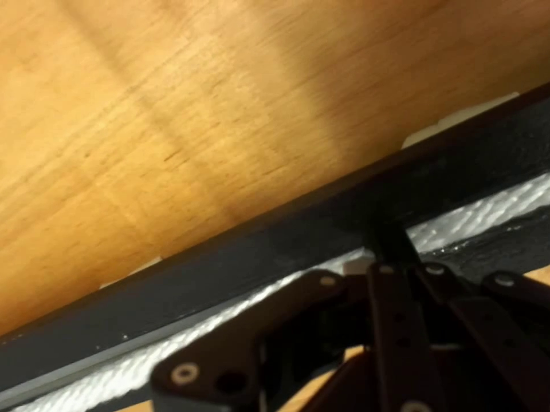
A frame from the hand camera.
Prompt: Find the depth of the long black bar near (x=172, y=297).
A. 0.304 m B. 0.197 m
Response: B

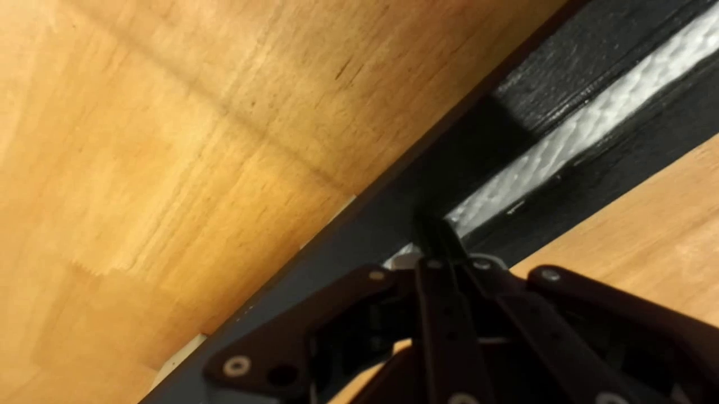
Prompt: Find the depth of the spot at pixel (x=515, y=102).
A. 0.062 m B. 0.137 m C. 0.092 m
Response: B

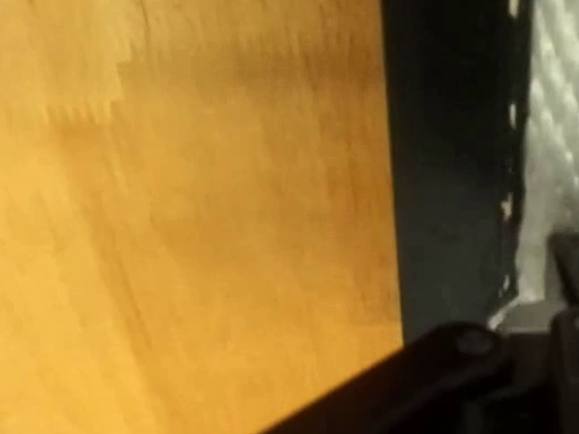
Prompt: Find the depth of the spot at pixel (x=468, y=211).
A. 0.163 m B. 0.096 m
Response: A

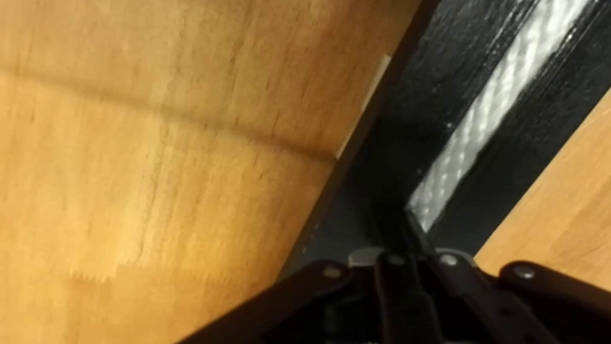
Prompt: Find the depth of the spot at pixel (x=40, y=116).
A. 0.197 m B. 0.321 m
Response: A

